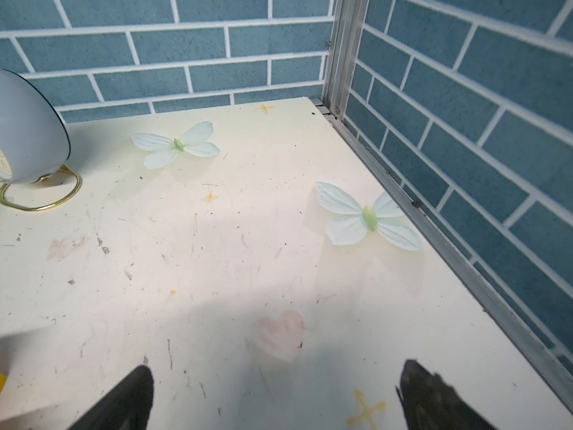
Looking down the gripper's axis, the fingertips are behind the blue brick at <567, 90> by 142 millimetres.
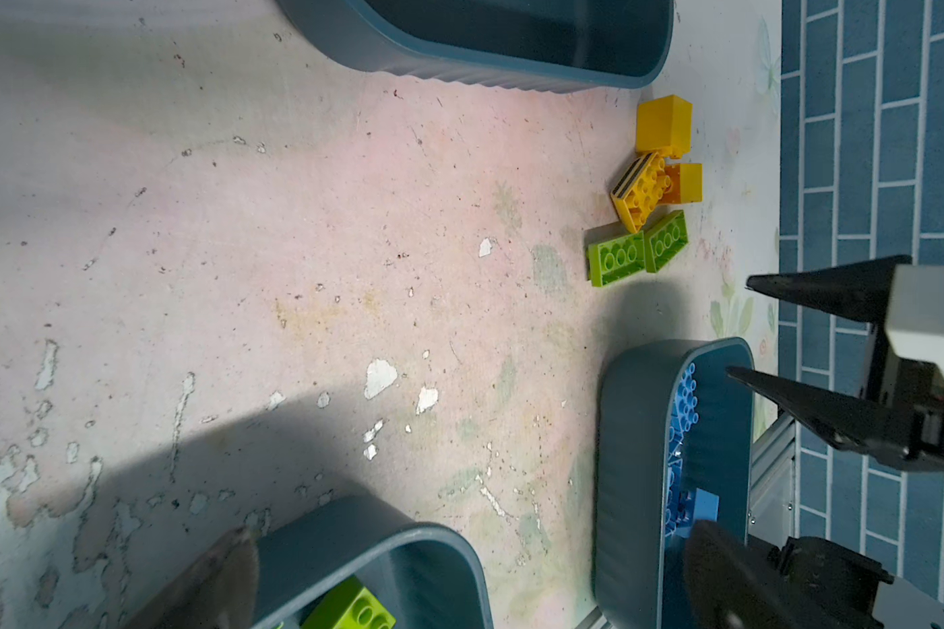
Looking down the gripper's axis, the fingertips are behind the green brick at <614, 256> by 270 millimetres.
